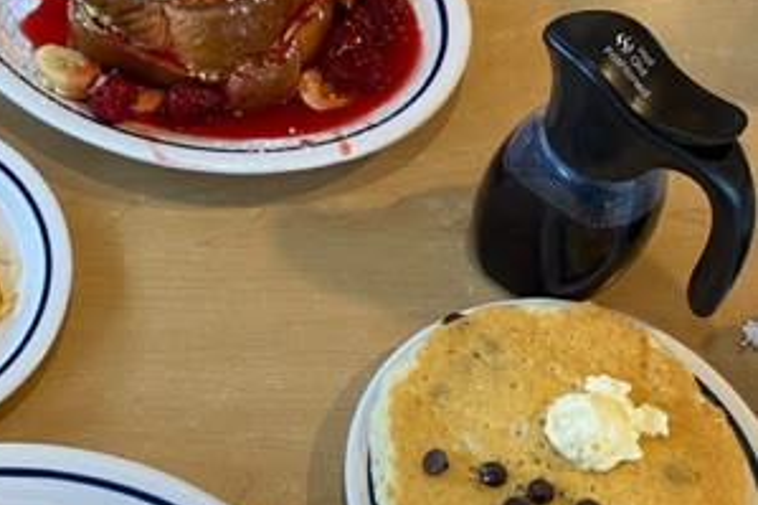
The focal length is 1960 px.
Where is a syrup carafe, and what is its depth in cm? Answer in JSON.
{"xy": [612, 168], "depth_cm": 76.0}
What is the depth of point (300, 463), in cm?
80.1
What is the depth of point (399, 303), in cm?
84.6
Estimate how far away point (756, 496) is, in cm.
77.0
